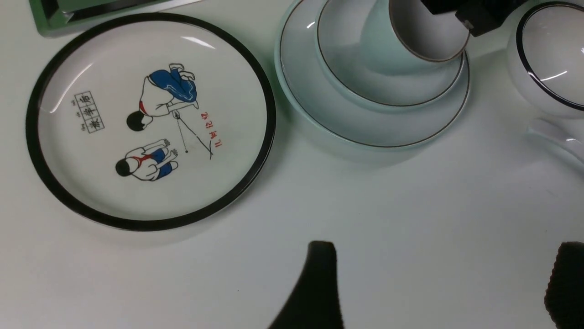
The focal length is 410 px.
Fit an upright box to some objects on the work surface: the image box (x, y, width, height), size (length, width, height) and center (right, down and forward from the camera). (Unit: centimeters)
- white plate with black rim: [26, 13, 250, 218], [18.1, 18.1, 2.4], [-10.8, -3.6, 33.6] cm

